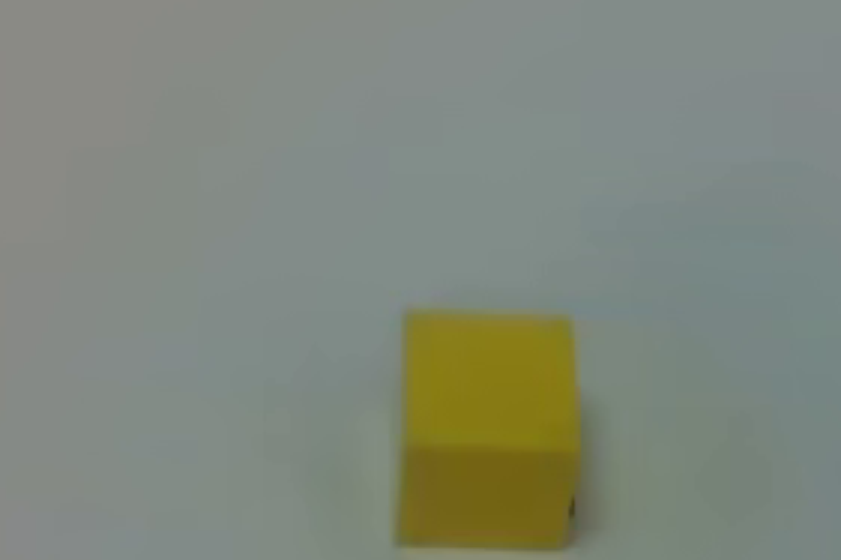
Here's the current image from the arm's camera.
| gripper opening for the yellow cube | 4 cm. |
| depth to the yellow cube | 41 cm. |
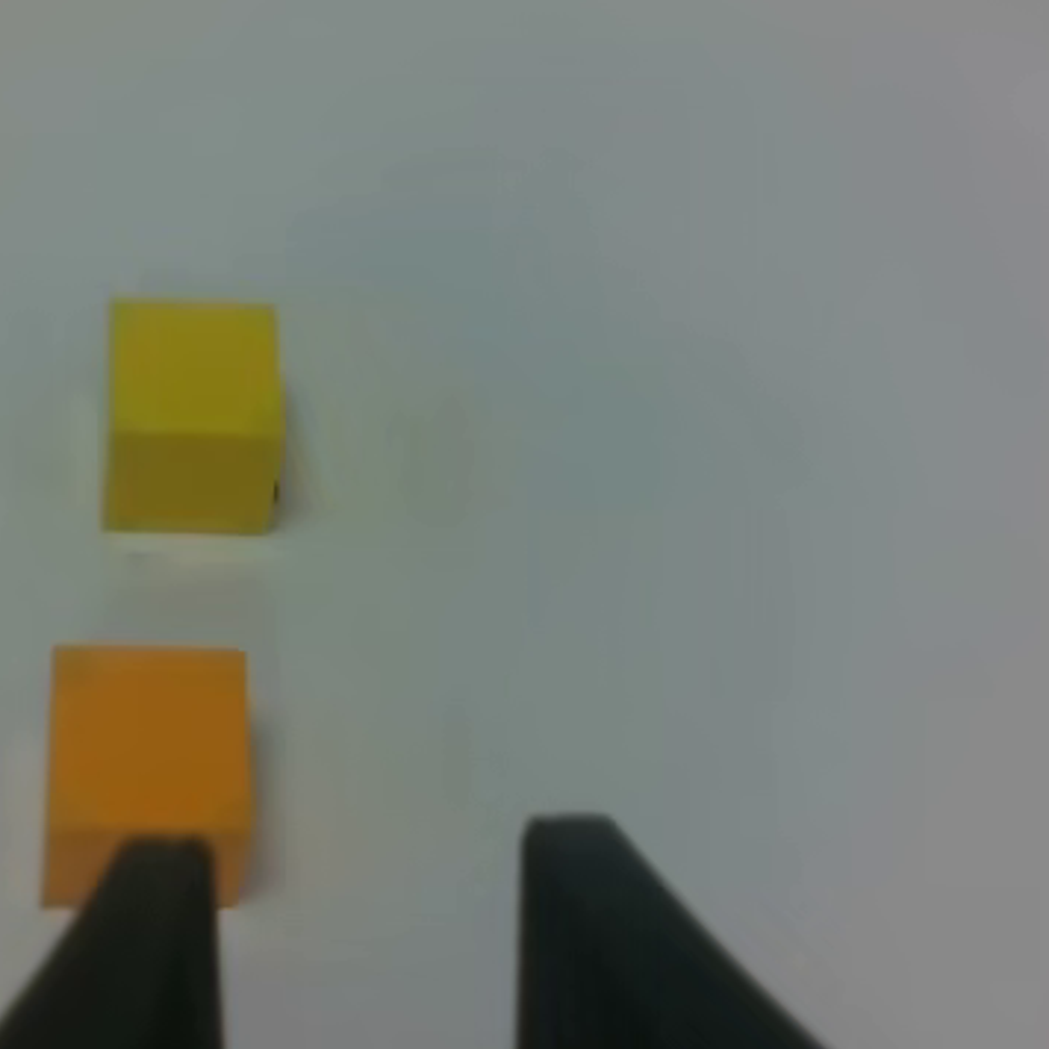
| depth to the orange cube at pixel x=145, y=749 | 35 cm. |
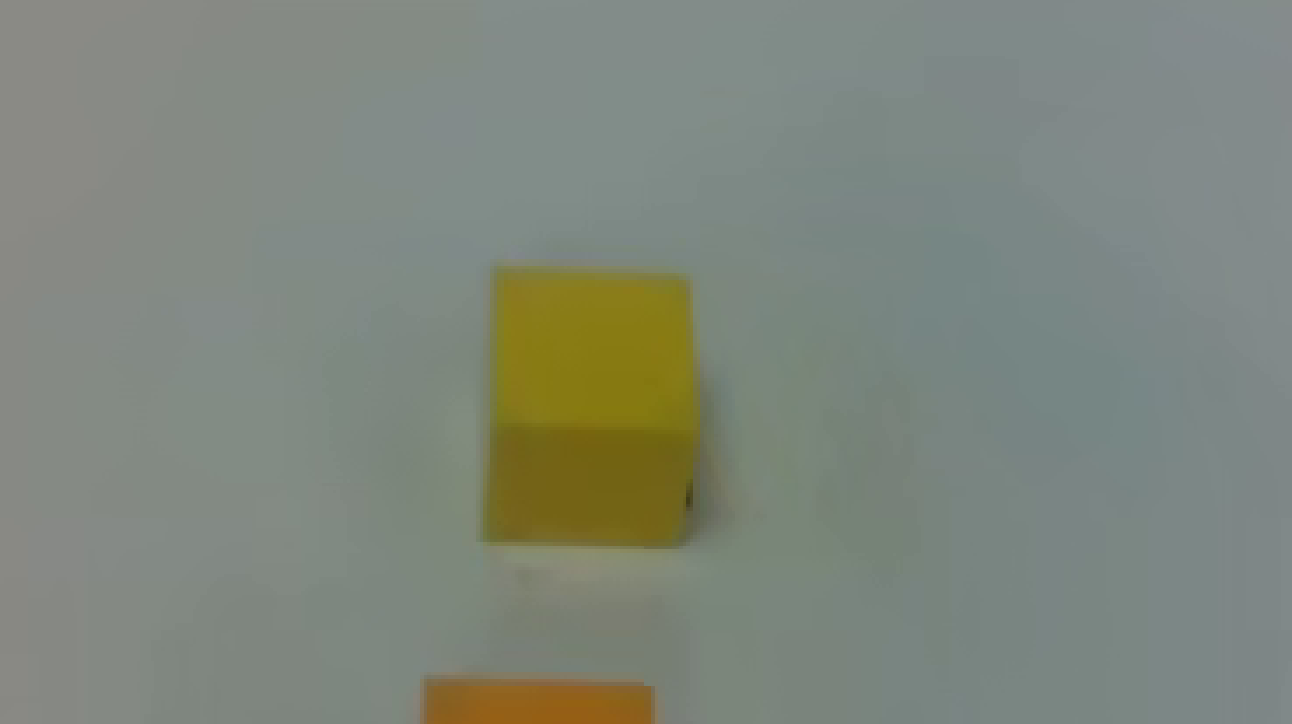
| depth to the yellow cube | 40 cm. |
